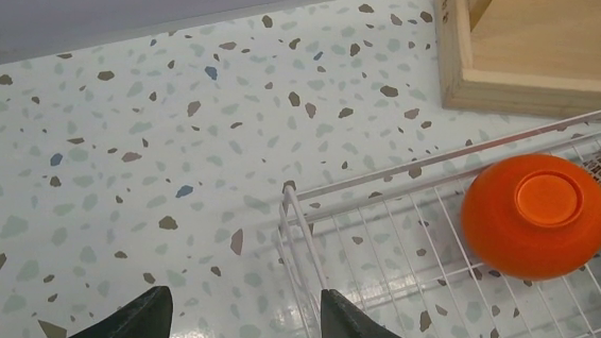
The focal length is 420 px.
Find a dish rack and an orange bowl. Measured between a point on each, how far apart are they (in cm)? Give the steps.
Dish rack: pixel (378, 238), depth: about 42.4 cm
Orange bowl: pixel (531, 208), depth: about 31.9 cm
Offset in the image plane: about 9.5 cm
Depth offset = 42.4 - 31.9 = 10.5 cm
Total distance = sqrt(offset in the image plane^2 + depth offset^2) = sqrt(9.5^2 + 10.5^2) = 14.2 cm
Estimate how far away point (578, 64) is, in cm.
50.0
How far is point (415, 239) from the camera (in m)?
0.425
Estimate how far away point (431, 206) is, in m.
0.437
